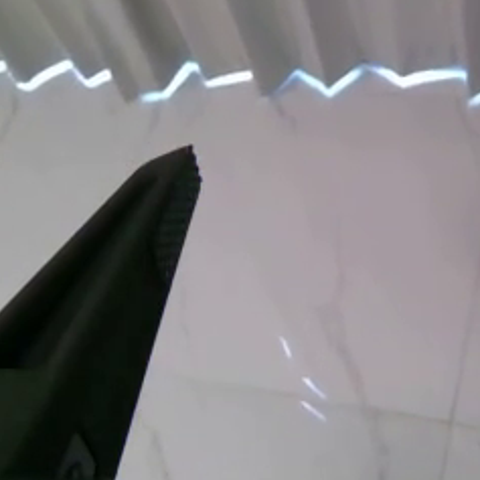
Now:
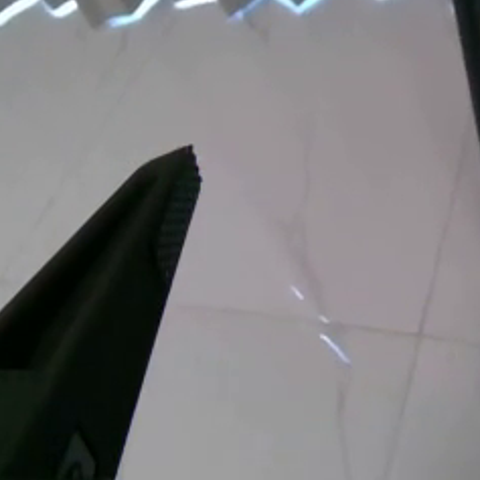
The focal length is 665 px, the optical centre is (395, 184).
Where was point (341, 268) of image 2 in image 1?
[376, 354]
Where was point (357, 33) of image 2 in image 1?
[382, 123]
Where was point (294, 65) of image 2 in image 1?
[323, 151]
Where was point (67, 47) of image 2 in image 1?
[100, 120]
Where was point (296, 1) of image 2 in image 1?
[327, 83]
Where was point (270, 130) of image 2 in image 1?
[303, 215]
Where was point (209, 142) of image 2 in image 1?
[245, 223]
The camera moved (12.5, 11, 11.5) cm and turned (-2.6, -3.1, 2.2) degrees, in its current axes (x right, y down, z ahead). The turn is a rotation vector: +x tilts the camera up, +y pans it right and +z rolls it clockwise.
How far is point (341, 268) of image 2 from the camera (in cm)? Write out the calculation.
Same point in image 1: (376, 354)
Lens distortion: small
Corrected for the turn = (376, 354) rotated by (2.6, 3.1, -2.2) degrees = (418, 322)
Parallax in x = 418 - 341 = 77 px
Pixels from centre = 418 - 395 = 23 px
Depth = (focal length × move right - pixels from centre × move ahead) / parallax = (665 × 12.5 - 23 × 11.5) / 77 = (8312.5 - 264.5) / 77 = 8048 / 77 = 104.5 cm
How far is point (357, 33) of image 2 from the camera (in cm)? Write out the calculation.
Same point in image 1: (382, 123)
Lens distortion: small
Corrected for the turn = (382, 123) rotated by (2.6, 3.1, -2.2) degrees = (415, 92)
Parallax in y = 92 - 33 = 59 px
Pixels from centre = 92 - 184 = -92 px
Depth = (focal length × move down - pixels from centre × move ahead) / parallax = (665 × 11 - (-92) × 11.5) / 59 = (7315 - (-1058)) / 59 = 8373 / 59 = 141.9 cm
